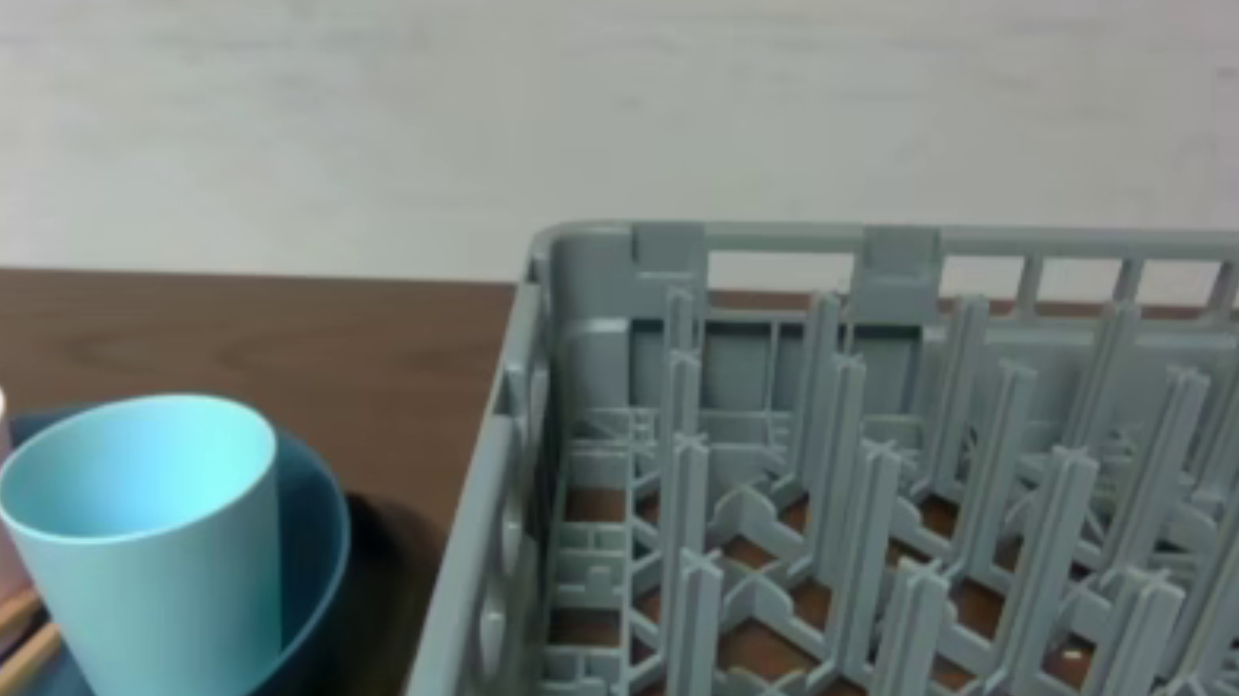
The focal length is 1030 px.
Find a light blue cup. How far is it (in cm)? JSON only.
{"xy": [134, 495], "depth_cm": 31.6}
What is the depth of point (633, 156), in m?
0.575
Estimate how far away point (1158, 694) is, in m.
0.295
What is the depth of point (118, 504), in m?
0.314
